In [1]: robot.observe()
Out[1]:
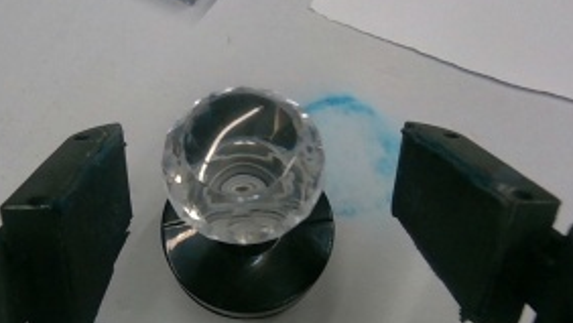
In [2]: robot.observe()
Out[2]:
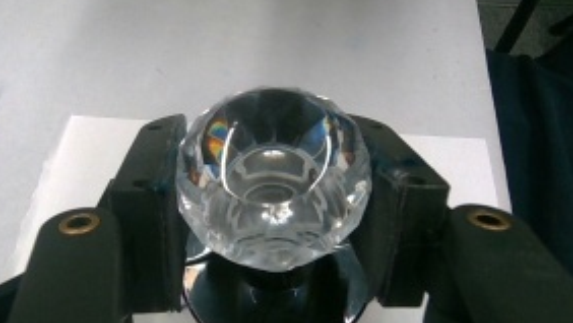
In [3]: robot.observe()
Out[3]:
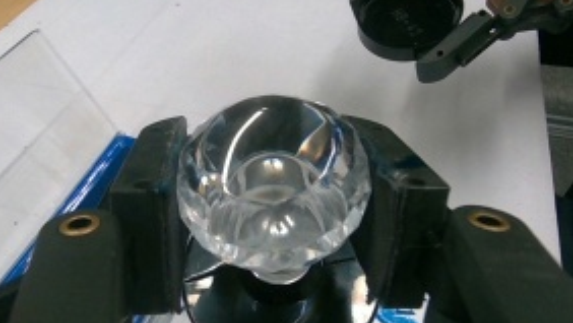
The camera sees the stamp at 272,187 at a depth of 8 centimeters.
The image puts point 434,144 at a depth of 31 centimeters.
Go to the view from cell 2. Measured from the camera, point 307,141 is 8 centimeters away.
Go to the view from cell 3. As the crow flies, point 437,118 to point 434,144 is 3 centimeters.
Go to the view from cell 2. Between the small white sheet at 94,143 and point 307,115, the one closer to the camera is point 307,115.
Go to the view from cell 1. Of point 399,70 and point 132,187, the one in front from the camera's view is point 132,187.
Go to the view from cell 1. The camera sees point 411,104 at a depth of 18 centimeters.
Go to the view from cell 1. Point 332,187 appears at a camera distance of 17 centimeters.
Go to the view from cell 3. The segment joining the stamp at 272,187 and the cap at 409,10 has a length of 21 centimeters.
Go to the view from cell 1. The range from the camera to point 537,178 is 17 centimeters.
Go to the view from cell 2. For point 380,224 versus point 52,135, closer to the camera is point 380,224.
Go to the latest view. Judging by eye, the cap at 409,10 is 25 centimeters from the camera.
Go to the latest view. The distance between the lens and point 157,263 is 8 centimeters.
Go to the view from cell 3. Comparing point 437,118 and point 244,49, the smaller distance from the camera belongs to point 437,118.
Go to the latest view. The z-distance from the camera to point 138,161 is 8 centimeters.
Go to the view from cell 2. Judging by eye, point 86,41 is 18 centimeters from the camera.
